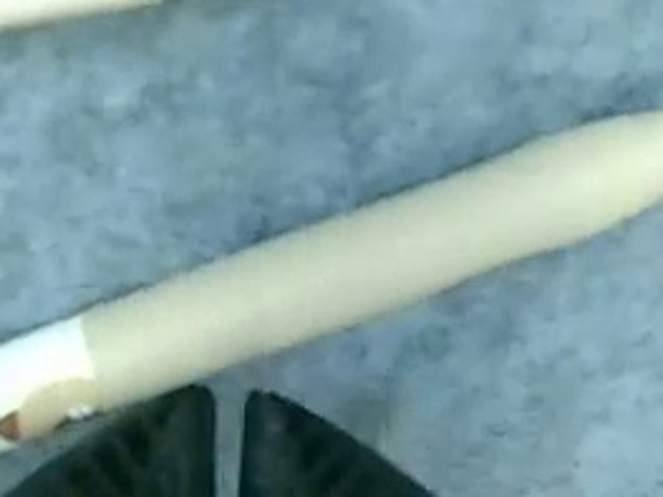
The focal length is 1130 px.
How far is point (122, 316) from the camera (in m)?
0.115
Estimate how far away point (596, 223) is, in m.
0.114
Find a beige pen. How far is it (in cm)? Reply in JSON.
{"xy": [218, 296], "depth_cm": 11.4}
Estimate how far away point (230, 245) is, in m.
0.117
